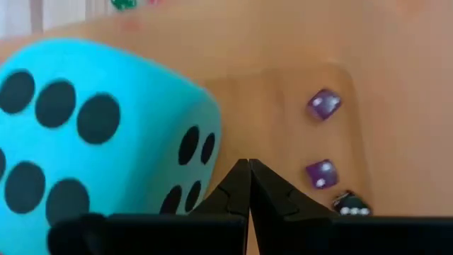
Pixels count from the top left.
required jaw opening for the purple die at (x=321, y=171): 14 millimetres
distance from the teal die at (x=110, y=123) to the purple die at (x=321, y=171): 107 millimetres
